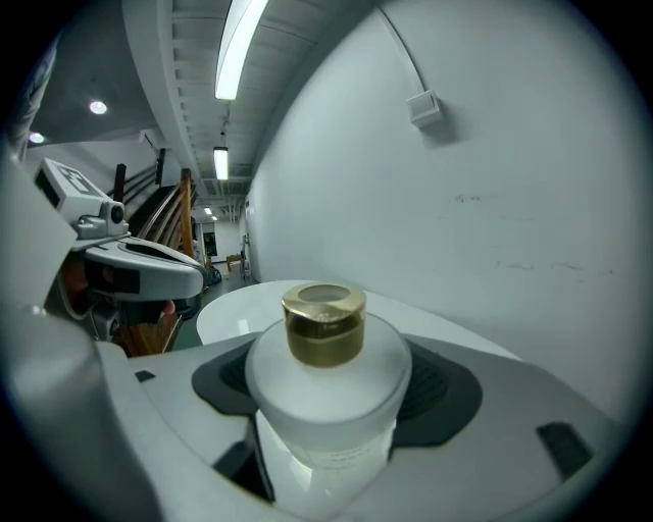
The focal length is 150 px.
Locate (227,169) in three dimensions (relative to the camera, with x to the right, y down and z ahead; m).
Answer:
(-1.728, -1.540, 2.150)

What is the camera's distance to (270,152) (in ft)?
5.059

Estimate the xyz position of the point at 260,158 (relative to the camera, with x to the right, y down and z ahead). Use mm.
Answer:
(-1023, -1540, 1998)

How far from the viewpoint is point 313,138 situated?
0.779m

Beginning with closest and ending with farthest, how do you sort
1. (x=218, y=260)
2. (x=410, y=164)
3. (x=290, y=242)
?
(x=410, y=164) → (x=290, y=242) → (x=218, y=260)

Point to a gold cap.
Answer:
(324,324)

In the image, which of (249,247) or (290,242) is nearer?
(290,242)

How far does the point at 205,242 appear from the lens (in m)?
3.965

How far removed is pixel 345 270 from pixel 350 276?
4.2 centimetres

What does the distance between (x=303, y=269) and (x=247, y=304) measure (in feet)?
1.927

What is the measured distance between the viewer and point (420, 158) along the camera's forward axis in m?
0.351

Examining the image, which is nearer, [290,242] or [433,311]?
[433,311]

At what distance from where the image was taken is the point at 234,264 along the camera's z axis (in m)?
4.472

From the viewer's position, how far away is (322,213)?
2.632ft

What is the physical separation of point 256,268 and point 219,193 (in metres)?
2.323

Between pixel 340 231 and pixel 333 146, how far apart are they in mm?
427

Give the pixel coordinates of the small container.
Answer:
(328, 393)

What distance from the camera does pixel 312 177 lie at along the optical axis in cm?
84.2

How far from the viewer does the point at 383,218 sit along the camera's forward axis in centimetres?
49.9
